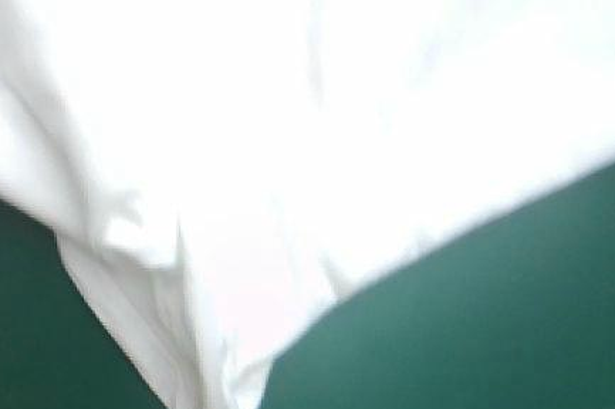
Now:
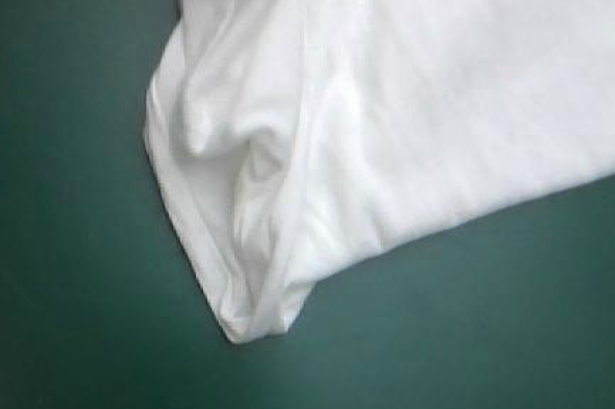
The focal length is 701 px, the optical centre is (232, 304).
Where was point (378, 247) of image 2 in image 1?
[329, 304]
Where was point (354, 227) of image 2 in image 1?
[301, 287]
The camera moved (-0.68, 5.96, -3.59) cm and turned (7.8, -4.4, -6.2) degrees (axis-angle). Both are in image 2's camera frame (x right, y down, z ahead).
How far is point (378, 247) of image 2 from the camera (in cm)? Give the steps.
In image 1: (329, 304)
Lens distortion: small
With the camera's turn undone = (329, 304) rotated by (-7.8, 4.4, 6.2) degrees = (380, 414)
Disparity in y = 414 - 247 = 167 px
Pixels from centre = 414 - 304 = 110 px
Depth = (focal length × move down - pixels from centre × move ahead) / disparity = (701 × 5.96 - 110 × (-3.59)) / 167 = (4177.96 - (-394.9)) / 167 = 4572.86 / 167 = 27.4 cm
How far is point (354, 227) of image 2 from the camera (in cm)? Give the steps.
In image 1: (301, 287)
Lens distortion: small
With the camera's turn undone = (301, 287) rotated by (-7.8, 4.4, 6.2) degrees = (353, 394)
Disparity in y = 394 - 227 = 167 px
Pixels from centre = 394 - 304 = 90 px
Depth = (focal length × move down - pixels from centre × move ahead) / disparity = (701 × 5.96 - 90 × (-3.59)) / 167 = (4177.96 - (-323.1)) / 167 = 4501.06 / 167 = 27.0 cm
